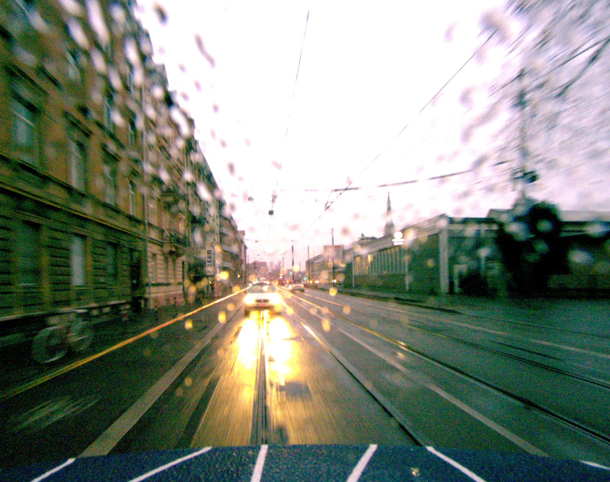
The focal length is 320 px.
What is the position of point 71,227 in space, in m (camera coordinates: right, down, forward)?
(-8.30, -0.53, 10.62)

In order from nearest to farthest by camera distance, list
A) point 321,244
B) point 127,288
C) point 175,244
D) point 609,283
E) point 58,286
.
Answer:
point 58,286, point 127,288, point 609,283, point 175,244, point 321,244

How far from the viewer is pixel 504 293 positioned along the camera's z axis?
19403 mm

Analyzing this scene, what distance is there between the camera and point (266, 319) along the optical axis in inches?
563

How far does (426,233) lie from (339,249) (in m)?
25.3

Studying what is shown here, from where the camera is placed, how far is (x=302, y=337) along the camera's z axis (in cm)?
894

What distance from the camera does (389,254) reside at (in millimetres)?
35773

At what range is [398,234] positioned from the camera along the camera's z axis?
31.1 meters

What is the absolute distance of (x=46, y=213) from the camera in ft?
30.8

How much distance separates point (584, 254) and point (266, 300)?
60.7 ft

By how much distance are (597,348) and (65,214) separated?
48.8ft

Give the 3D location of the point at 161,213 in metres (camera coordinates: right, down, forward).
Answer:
(-9.69, -1.84, 20.86)

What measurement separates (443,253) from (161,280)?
66.2ft

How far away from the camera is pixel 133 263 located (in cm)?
1624

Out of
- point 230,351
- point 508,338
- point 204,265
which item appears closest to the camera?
point 230,351

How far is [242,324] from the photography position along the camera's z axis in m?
12.0

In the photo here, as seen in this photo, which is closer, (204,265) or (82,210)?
(82,210)

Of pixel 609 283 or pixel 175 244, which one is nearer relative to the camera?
pixel 609 283

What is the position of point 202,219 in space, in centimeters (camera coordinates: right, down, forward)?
(-1037, -207, 3159)

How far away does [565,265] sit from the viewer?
2135cm

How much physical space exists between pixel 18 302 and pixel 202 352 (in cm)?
558

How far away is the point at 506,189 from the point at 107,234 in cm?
1465

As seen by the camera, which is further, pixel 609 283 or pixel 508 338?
pixel 609 283
